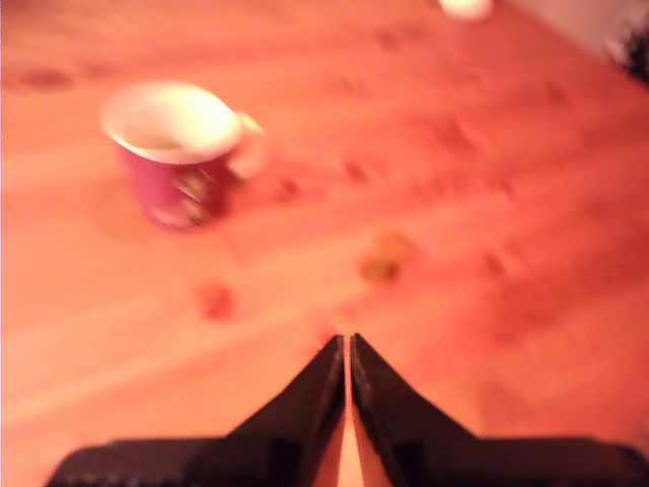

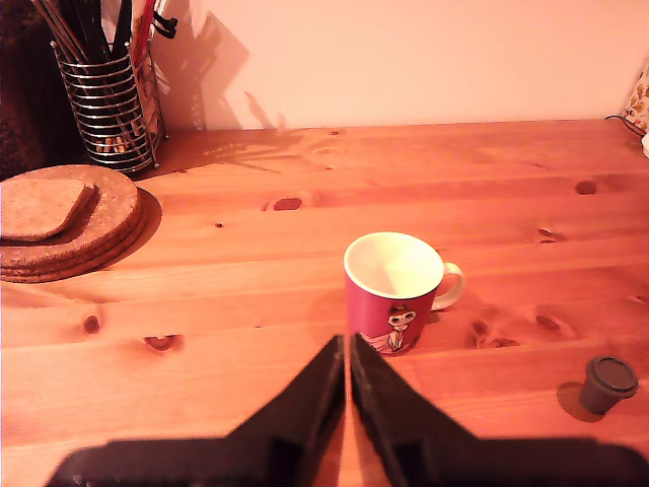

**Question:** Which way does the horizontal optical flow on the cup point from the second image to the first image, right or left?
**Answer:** left

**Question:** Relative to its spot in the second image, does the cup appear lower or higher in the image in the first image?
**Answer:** higher

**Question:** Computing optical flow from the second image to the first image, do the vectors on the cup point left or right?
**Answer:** left

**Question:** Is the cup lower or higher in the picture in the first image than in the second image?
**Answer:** higher

